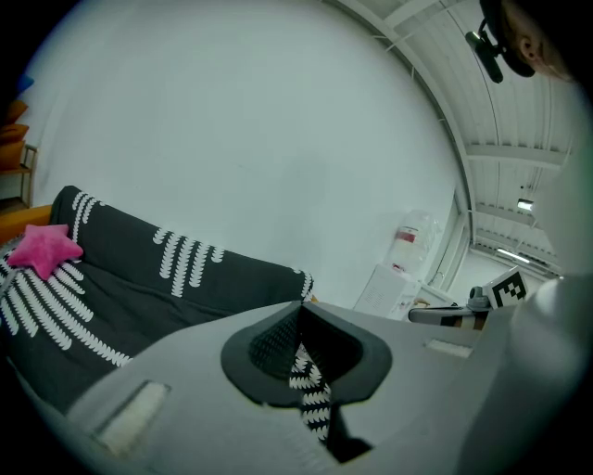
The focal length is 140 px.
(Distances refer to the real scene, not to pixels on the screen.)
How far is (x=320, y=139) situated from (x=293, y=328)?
743 millimetres

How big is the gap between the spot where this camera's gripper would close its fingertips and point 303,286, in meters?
0.611

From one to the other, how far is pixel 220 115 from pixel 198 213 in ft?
1.393

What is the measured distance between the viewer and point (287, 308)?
9.5 centimetres

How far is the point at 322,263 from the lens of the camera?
77.6cm

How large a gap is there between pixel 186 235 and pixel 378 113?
1.295 meters

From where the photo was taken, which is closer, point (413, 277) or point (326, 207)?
point (326, 207)

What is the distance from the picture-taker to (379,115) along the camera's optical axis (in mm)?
677

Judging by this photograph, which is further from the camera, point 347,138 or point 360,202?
point 360,202

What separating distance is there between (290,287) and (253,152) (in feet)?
2.072

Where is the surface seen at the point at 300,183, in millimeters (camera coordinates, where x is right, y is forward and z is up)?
(13, 622, 235)

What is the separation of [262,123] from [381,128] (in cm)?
75.7

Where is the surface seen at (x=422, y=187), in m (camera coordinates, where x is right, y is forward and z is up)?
(1.122, 0.981, 0.418)

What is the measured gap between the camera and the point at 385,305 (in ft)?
2.593

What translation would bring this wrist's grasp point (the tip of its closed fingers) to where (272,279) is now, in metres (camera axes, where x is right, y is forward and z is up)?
(-0.122, 0.508, -0.156)

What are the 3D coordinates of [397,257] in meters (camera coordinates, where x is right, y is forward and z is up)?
(0.717, 0.869, -0.167)

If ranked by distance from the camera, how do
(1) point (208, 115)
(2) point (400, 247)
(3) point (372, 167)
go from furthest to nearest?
1. (2) point (400, 247)
2. (3) point (372, 167)
3. (1) point (208, 115)

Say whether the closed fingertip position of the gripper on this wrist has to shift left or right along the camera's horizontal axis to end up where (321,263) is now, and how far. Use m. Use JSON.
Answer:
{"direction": "right", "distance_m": 0.129}

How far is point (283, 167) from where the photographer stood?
578 millimetres

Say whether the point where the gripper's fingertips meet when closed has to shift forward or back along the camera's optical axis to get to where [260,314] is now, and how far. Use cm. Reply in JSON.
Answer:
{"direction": "back", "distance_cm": 2.6}

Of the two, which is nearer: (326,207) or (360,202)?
(326,207)

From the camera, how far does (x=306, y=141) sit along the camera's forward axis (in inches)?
22.89

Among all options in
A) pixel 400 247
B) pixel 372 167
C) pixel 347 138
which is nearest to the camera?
pixel 347 138

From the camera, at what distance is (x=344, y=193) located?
2.342 feet

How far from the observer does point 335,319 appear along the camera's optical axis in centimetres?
7.7

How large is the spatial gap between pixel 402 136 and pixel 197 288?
5.150 ft

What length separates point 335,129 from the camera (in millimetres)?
611
